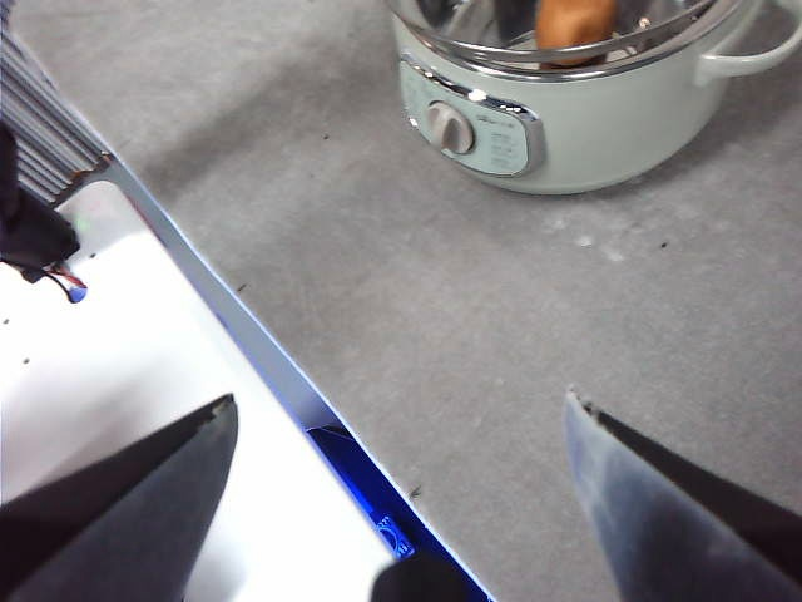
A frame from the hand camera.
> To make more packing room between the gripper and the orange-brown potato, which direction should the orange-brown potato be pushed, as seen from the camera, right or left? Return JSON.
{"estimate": "right"}
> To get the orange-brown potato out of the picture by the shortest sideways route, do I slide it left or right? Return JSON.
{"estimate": "right"}
